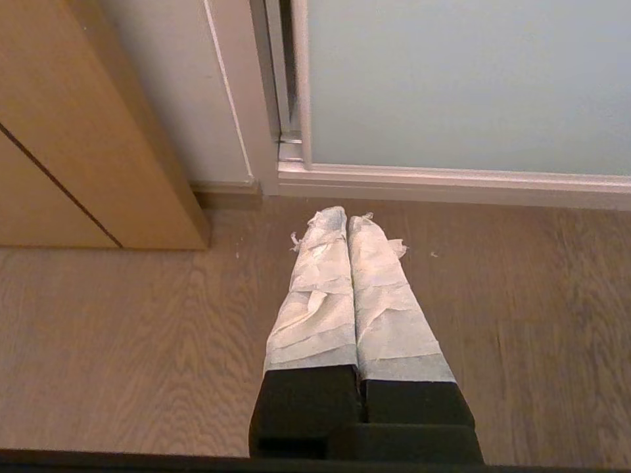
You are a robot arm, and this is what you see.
measured depth of the spot at <267, 312>: 75 cm
closest between the spot at <581, 192> and the spot at <216, 437>: the spot at <216, 437>
estimated depth of the spot at <616, 419>: 68 cm
